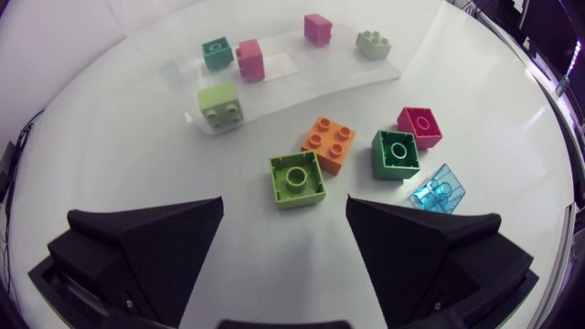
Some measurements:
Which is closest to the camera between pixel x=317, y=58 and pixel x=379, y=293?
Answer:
pixel x=379, y=293
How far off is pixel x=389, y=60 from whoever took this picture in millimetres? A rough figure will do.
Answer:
around 170 mm
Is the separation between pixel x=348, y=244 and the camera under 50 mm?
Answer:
no
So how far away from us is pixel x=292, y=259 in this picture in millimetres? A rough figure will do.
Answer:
around 124 mm
